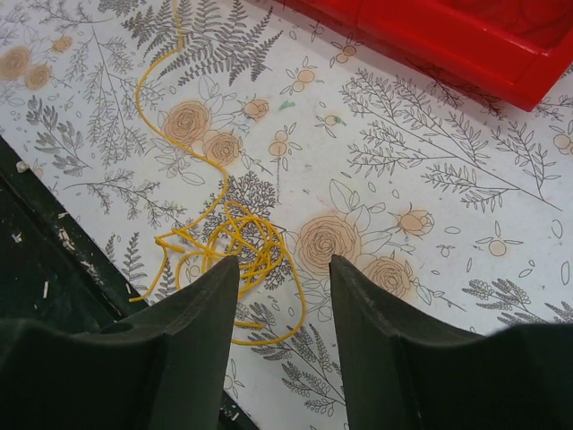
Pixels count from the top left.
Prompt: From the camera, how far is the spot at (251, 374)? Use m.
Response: 0.211 m

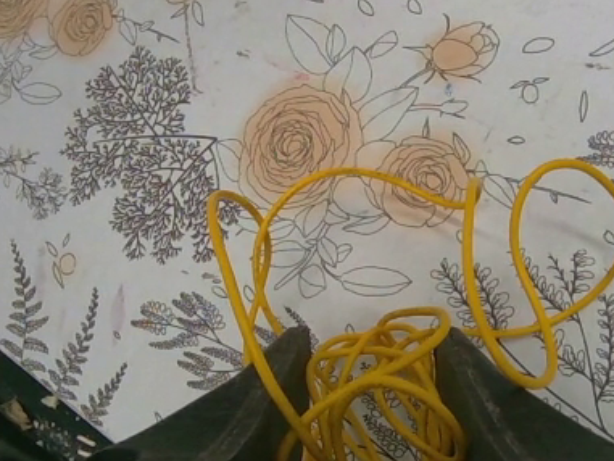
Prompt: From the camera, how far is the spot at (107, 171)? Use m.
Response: 0.224 m

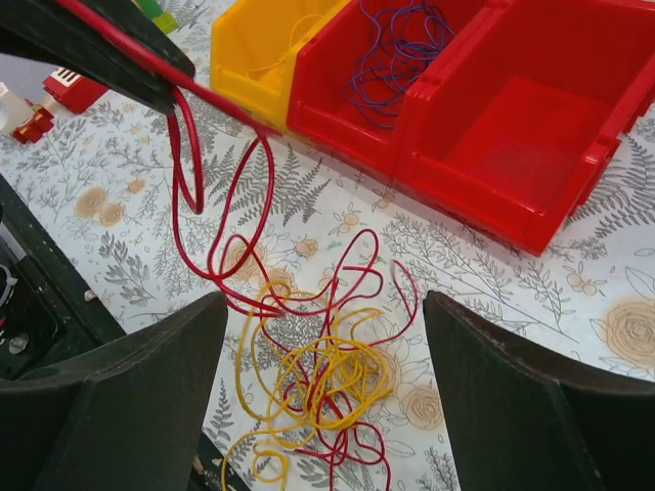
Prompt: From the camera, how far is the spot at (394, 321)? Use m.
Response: 0.289 m

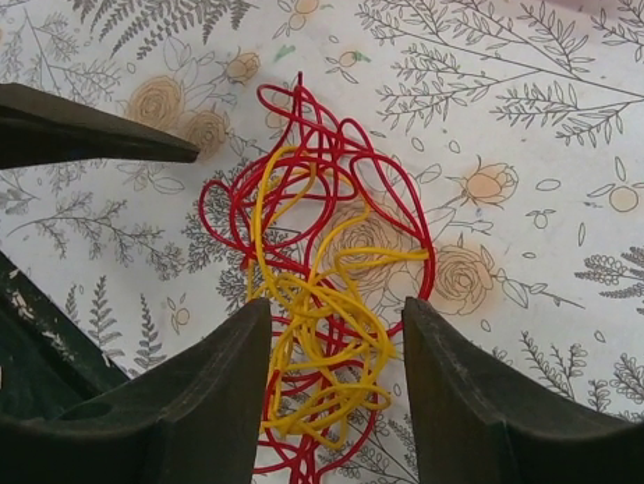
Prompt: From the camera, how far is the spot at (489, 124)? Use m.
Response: 0.213 m

